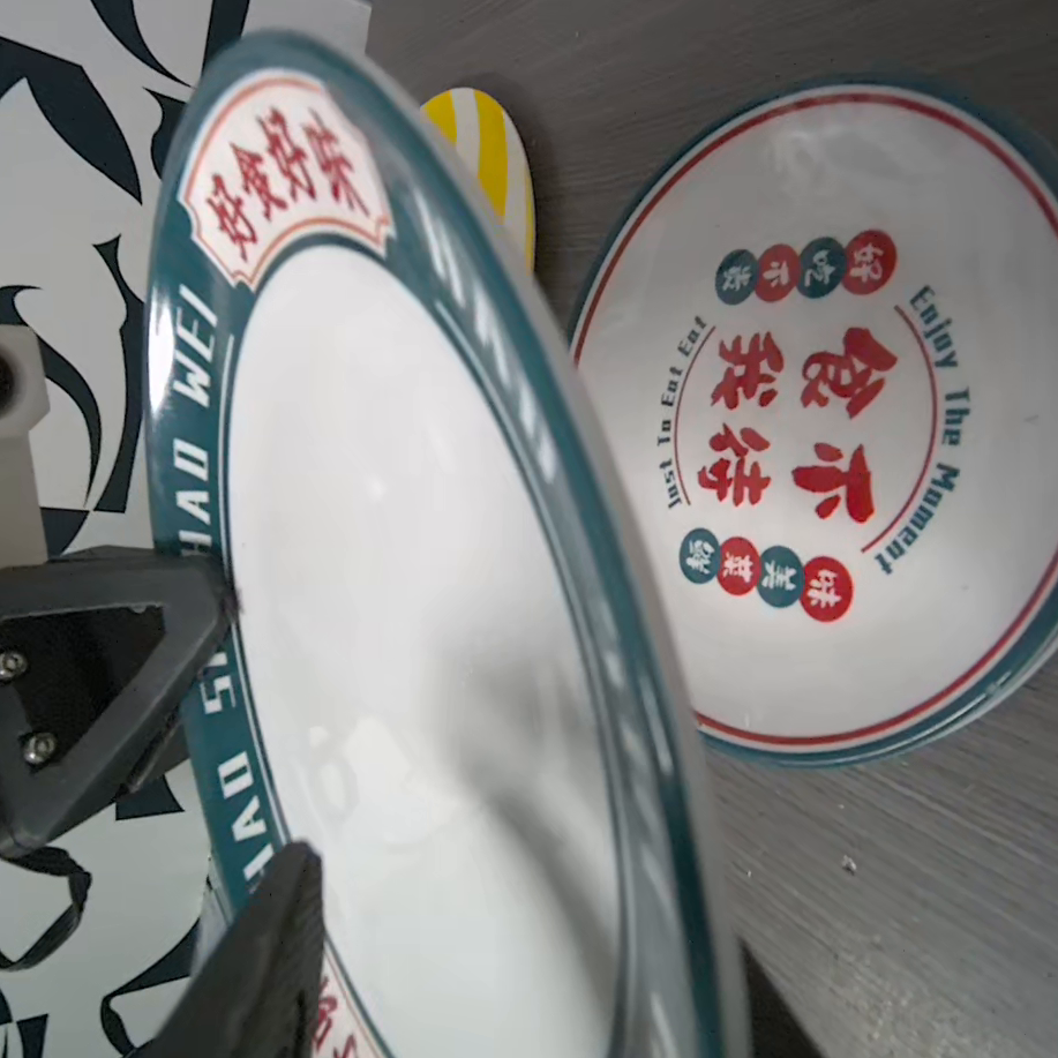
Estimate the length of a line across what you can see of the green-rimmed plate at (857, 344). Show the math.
True span ≈ 18.5 cm
Edge pixels: (779, 97), (986, 708)
Apparent span = √((986 − 779)² + (708 − 97)²) = 645 px
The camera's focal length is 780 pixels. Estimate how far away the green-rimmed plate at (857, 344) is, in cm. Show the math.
Depth = focal length × true span ÷ apparent span = 780 × 18.5 ÷ 645 = 22.4 cm
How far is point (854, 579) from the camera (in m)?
0.238
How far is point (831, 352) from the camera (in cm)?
25.3
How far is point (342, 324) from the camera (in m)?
0.122
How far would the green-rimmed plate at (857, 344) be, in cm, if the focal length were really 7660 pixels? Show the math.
Depth = focal length × true span ÷ apparent span = 7660 × 18.5 ÷ 645 = 219.7 cm
